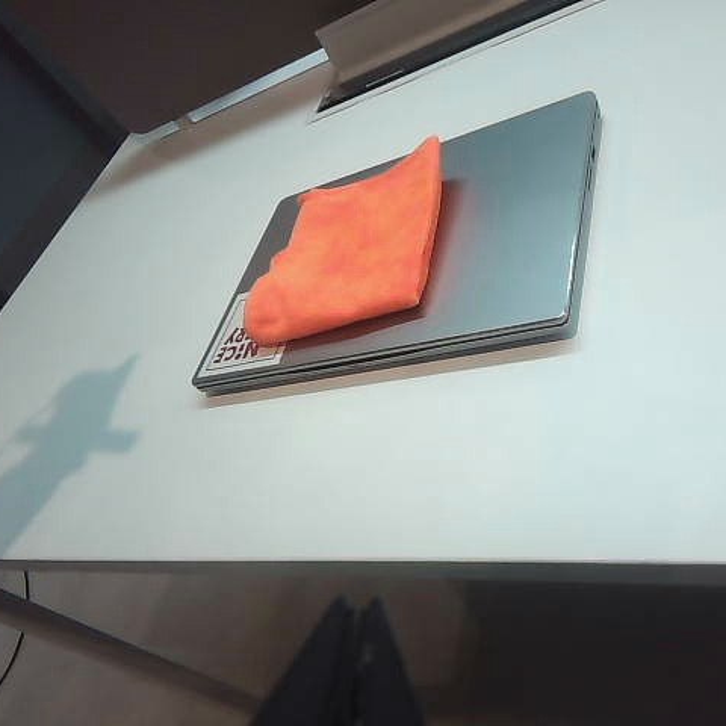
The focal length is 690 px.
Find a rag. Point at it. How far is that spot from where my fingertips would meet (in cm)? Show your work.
Where the fingertips would meet: at (358, 628), depth ≈ 9.6 cm
Rag: at (360, 248), depth ≈ 52.3 cm
Forward = object depth - fingertip depth = 52.3 - 9.6 = 42.7 cm
Right of the fingertips ≈ -3.9 cm
Down from the fingertips ≈ -12.3 cm
Distance = sqrt(forward^2 + right^2 + down^2) = sqrt(42.7^2 + (-3.9)^2 + (-12.3)^2) = 44.6 cm
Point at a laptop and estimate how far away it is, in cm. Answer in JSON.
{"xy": [521, 227], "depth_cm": 46.8}
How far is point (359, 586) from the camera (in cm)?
138.8
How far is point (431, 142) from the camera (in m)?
0.532
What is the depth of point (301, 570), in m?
0.415
